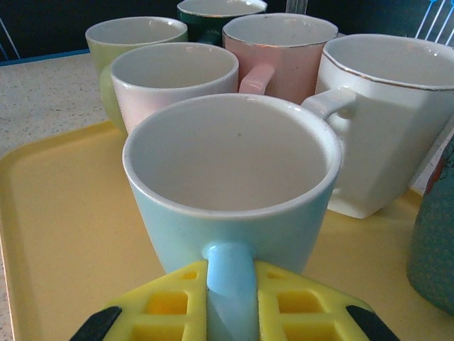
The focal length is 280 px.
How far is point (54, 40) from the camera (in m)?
0.52
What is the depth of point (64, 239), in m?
0.19
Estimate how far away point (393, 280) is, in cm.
17.3
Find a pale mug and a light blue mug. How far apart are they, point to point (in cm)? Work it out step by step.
Pale mug: pixel (385, 90), depth ≈ 13.2 cm
Light blue mug: pixel (232, 172), depth ≈ 15.7 cm
Gap in the image plane ≈ 8.3 cm
Depth gap = 15.7 − 13.2 = 2.5 cm
Straight-line distance = √(gap in the image plane² + depth gap²) = √(8.3² + 2.5²) = 8.7 cm
